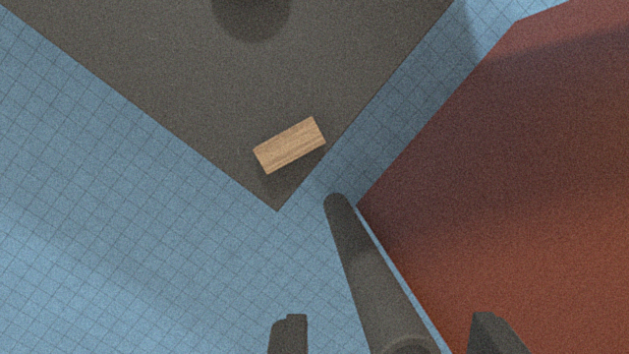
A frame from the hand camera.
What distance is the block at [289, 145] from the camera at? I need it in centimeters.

The block at [289, 145] is at a depth of 34.4 centimeters.

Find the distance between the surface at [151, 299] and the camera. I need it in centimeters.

The distance from the camera to the surface at [151, 299] is 114.7 centimeters.

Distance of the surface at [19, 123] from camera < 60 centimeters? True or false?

false

